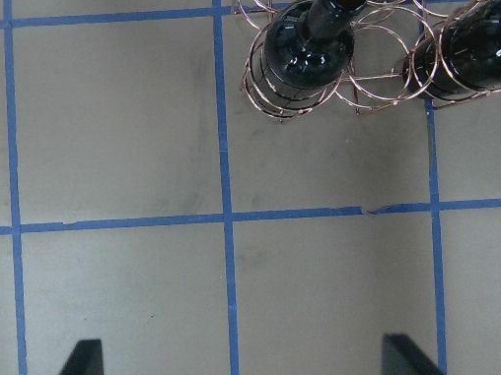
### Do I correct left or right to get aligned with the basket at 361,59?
Right, judging by the image.

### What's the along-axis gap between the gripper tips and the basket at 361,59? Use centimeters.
Close to 37.4 cm.

